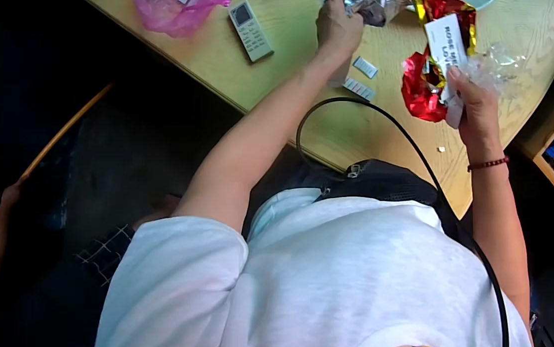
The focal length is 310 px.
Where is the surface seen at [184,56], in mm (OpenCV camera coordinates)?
(-199, -241, 595)

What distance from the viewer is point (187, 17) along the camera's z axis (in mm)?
493

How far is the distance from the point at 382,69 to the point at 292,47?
16.7cm

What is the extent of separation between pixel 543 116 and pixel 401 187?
14.65 inches

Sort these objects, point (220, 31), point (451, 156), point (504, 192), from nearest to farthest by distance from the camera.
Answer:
point (504, 192) → point (451, 156) → point (220, 31)

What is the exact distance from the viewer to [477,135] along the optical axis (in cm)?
31.6

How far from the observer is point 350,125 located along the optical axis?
0.521 metres

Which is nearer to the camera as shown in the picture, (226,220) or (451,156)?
(226,220)

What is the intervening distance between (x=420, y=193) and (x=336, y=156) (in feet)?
0.695

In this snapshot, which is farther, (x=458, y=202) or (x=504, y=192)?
(x=458, y=202)

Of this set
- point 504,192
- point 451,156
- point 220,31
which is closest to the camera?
point 504,192

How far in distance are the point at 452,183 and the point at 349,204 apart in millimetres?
271

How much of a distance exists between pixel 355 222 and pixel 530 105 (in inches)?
18.40

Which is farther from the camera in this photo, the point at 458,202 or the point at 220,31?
the point at 220,31

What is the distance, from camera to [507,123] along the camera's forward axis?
0.438 meters

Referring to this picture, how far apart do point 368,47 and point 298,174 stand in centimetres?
26.0

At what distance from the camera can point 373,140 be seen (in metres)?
0.537

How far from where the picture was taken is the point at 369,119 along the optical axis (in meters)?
0.517

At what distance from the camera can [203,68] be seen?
584 millimetres

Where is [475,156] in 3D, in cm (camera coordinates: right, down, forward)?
(25.2, -1.9, 33.4)

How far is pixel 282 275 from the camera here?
0.629 ft

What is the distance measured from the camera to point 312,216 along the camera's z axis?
353 mm

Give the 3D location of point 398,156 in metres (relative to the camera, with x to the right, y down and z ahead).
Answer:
(0.213, -0.029, 0.513)
